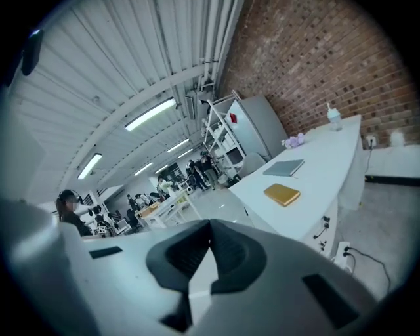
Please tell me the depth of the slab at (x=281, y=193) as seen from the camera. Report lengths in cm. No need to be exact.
Its depth is about 33 centimeters.

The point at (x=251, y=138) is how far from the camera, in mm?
Depth: 1349 millimeters.

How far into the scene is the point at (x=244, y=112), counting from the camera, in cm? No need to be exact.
118 centimeters.

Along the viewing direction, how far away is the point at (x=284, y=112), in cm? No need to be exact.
The depth is 116 centimeters.

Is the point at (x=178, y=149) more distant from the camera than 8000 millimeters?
No

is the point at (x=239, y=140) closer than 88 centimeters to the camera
No

